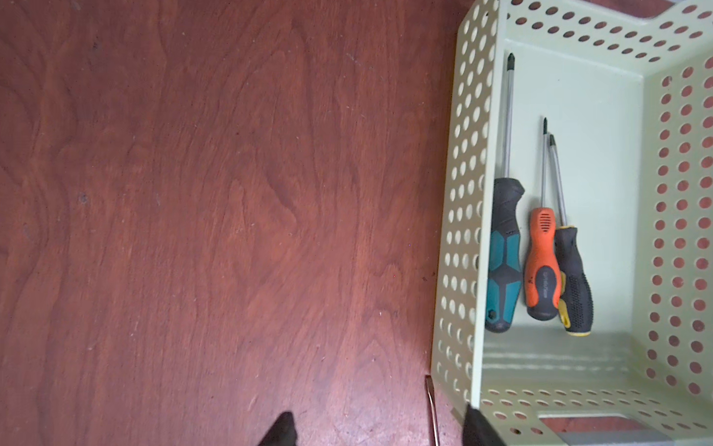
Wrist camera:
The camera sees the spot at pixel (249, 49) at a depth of 0.249 m.
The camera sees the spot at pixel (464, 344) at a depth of 0.196 m.
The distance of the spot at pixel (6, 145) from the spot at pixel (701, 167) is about 0.494 m.
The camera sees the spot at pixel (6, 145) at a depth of 0.228 m.
